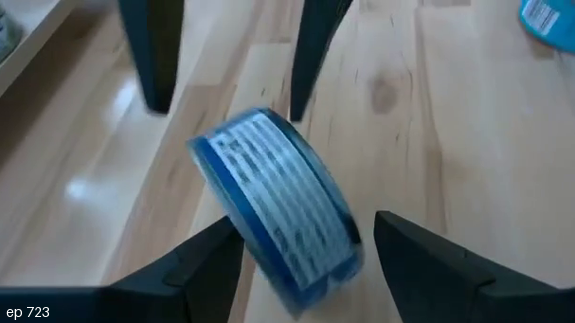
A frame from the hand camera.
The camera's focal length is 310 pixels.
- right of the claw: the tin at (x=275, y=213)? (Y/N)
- N.
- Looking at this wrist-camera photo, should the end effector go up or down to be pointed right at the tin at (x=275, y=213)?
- Up.
